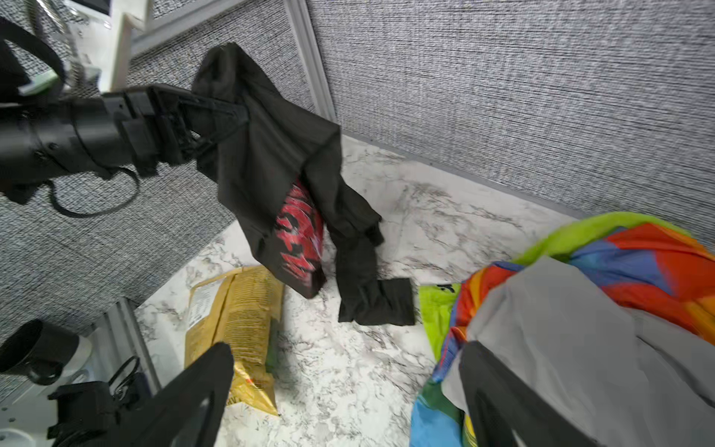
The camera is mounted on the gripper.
Question: Is point (211, 389) or point (331, 71) the nearer one?
(1) point (331, 71)
(2) point (211, 389)
Answer: 2

Question: Camera distance of point (302, 57)?
(1) 243 centimeters
(2) 72 centimeters
(3) 132 centimeters
(4) 39 centimeters
Answer: 2

Question: If I'm looking through this camera, how far away is point (469, 279)?
(1) 38 centimeters
(2) 22 centimeters
Answer: 1

